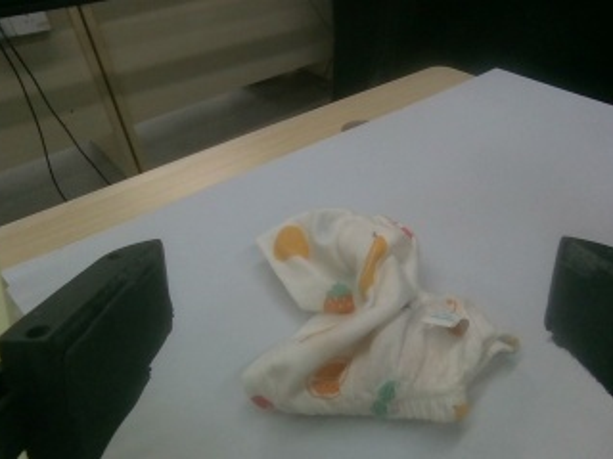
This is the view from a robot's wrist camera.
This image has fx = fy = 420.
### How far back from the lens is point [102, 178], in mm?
Somewhere near 1400 mm.

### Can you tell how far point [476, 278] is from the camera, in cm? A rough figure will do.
Its depth is about 30 cm.

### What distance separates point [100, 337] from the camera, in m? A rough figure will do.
About 0.07 m.

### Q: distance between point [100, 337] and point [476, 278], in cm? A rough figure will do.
29 cm or so.

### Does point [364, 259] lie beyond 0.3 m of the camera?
No.

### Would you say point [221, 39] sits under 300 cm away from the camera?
Yes.

